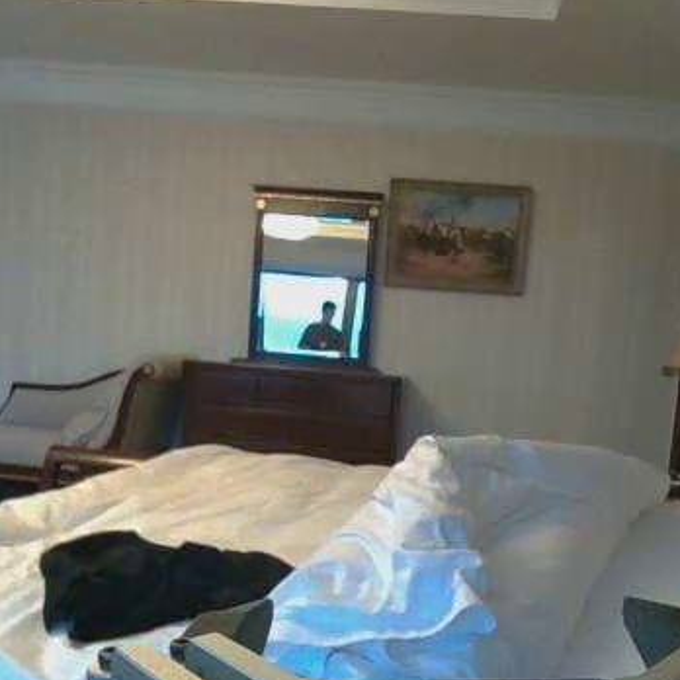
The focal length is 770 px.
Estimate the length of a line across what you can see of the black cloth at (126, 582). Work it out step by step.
Actual size ≈ 37.4 cm
Endpoints: (45, 596), (276, 557)
Size in the image = √((276 - 45)² + (596 - 557)²) = 234 px
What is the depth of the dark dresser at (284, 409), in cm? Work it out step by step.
Actual size ≈ 113.1 cm
Endpoints: (185, 402), (397, 419)
Size in the image = √((397 - 185)² + (419 - 402)²) = 213 px
Depth = focal length × actual size / size in the image = 770 × 113.1 / 213 = 408.9 cm
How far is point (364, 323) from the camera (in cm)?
444.8
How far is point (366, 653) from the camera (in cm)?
81.3
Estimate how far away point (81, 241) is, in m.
4.526
